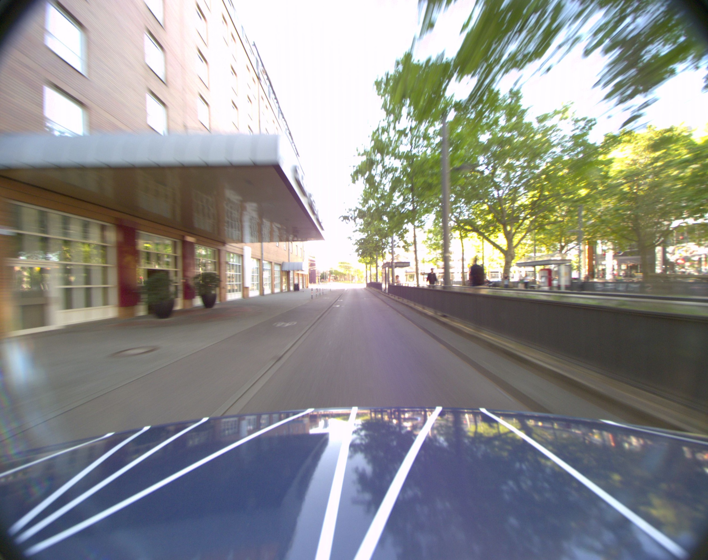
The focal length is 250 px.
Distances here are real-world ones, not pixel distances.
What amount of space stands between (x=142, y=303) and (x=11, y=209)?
415cm

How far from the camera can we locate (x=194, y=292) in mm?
14461

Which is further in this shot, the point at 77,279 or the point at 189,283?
the point at 189,283

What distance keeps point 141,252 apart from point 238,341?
316 inches

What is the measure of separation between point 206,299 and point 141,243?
13.1 ft

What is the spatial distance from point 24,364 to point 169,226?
835 centimetres

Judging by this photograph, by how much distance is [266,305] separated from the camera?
1645 cm

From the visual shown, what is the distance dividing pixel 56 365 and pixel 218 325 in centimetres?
447

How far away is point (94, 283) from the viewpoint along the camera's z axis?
900 cm

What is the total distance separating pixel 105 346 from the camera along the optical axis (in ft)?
21.3

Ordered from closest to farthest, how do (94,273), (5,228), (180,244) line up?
(5,228)
(94,273)
(180,244)

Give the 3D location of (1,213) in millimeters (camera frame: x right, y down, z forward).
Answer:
(-9289, -1817, 6518)

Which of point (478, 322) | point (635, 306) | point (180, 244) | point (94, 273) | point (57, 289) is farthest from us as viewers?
point (180, 244)

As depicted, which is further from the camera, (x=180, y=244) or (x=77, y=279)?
(x=180, y=244)

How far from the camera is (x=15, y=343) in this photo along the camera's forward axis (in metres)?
6.75

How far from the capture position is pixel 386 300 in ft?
59.7

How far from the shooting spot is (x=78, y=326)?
8.53 metres

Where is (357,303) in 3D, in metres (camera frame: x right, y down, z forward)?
(0.19, 1.48, 17.89)

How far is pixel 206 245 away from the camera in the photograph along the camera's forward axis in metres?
15.7

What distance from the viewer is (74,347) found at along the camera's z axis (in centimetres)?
645

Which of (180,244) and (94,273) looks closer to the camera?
(94,273)

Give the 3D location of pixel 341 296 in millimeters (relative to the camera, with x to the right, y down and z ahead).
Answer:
(-1465, 1493, 26982)

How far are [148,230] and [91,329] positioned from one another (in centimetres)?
475
